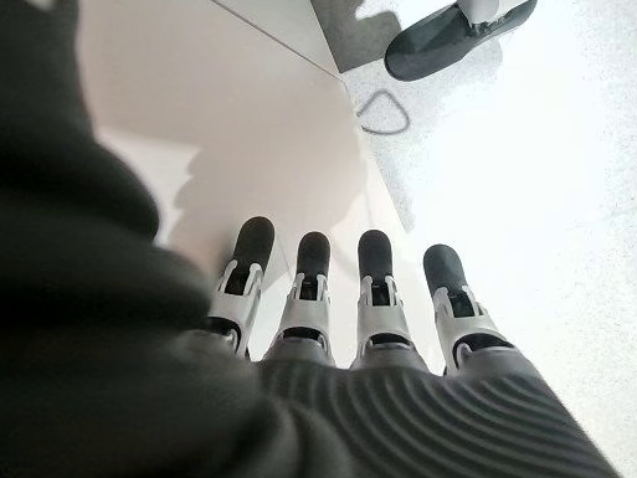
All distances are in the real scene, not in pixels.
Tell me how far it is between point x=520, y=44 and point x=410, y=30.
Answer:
Looks like 5.4in.
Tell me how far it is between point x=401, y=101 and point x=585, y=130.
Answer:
Looks like 9.2in.
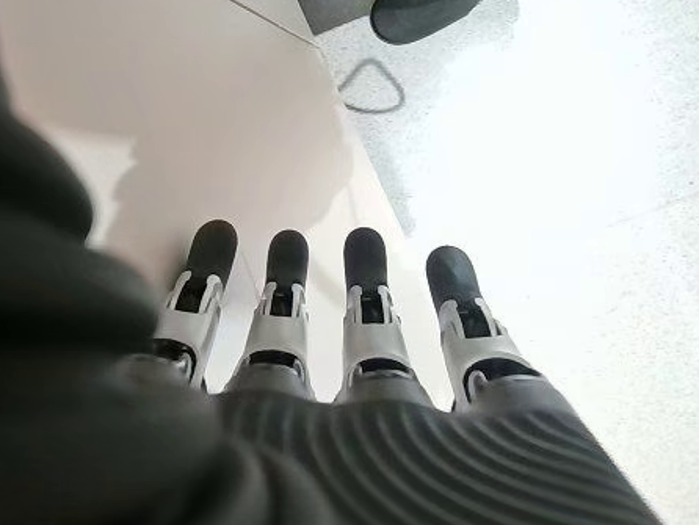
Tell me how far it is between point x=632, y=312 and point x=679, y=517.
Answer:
Looks like 10.9in.
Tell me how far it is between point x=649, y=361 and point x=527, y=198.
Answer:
Looks like 9.2in.
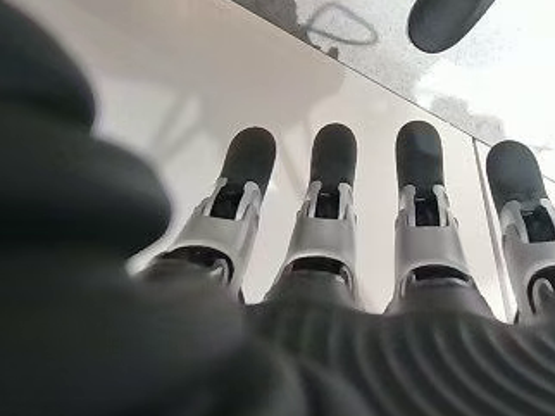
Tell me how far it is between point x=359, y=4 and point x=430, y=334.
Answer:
Looks like 20.6in.
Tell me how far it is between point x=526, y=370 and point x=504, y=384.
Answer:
Looks like 0.2in.
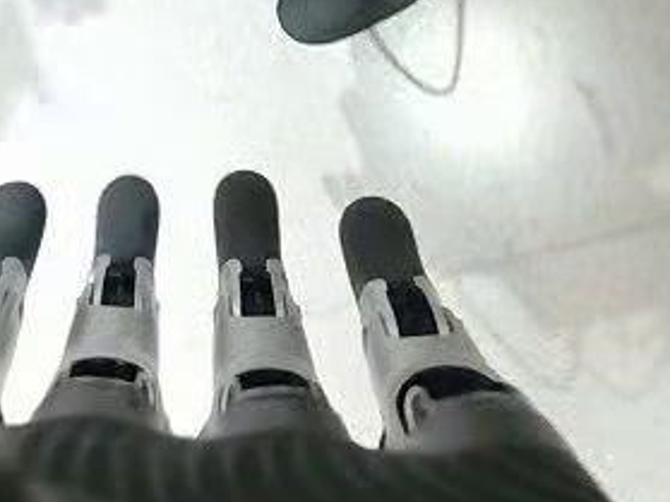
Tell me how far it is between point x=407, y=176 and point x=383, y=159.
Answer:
Looks like 0.8in.
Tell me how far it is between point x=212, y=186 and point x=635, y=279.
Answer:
Looks like 11.8in.
